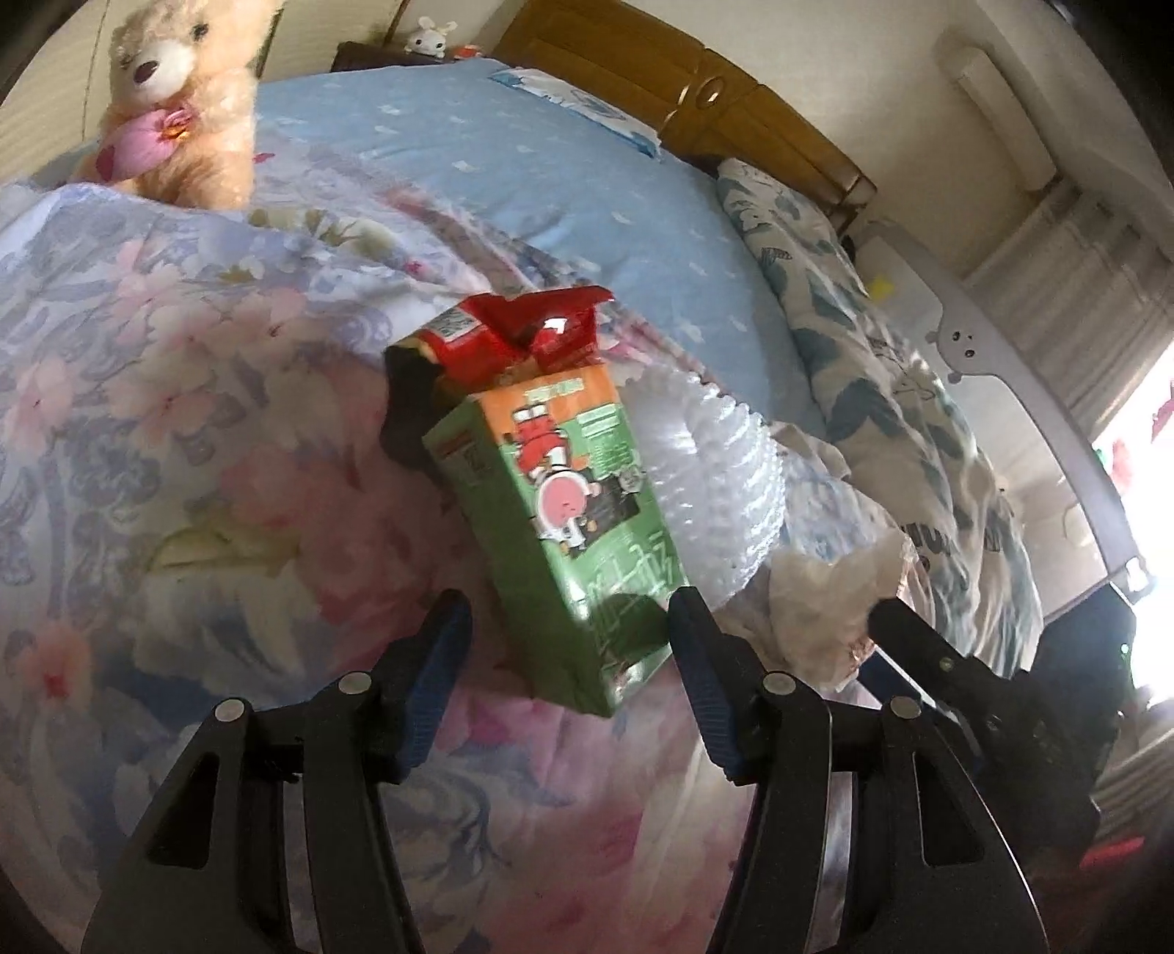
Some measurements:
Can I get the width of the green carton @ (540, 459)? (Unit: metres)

0.050

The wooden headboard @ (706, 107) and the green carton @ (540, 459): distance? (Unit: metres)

2.096

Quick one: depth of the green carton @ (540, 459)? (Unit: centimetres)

10.5

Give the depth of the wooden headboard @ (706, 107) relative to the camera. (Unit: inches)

53.1

